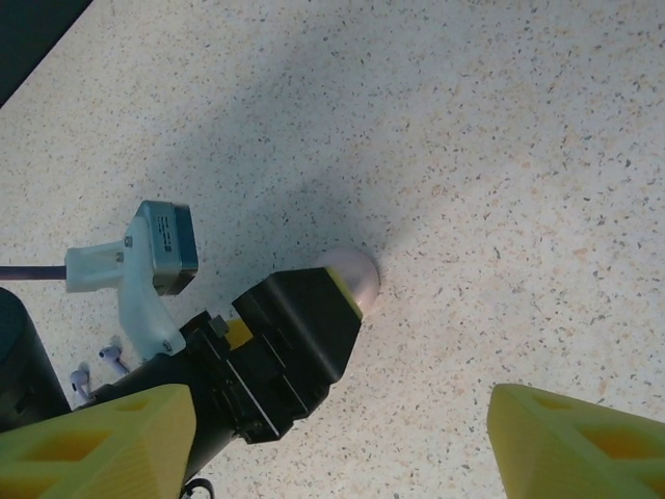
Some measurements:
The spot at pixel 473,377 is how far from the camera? 250mm
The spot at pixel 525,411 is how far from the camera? 76mm
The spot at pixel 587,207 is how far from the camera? 235mm
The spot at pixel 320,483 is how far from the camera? 281mm
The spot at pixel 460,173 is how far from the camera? 266mm
